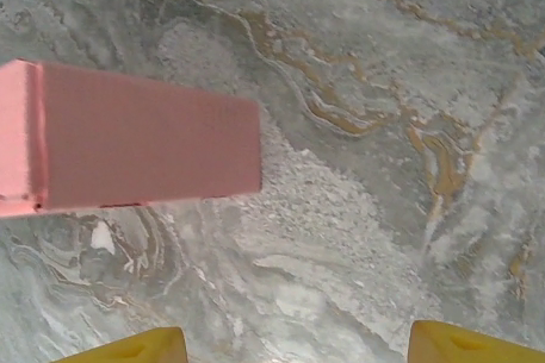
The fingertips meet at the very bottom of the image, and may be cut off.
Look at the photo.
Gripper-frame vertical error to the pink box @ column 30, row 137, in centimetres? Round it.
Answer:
up 3 centimetres
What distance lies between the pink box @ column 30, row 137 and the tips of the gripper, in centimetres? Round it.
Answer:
9 centimetres
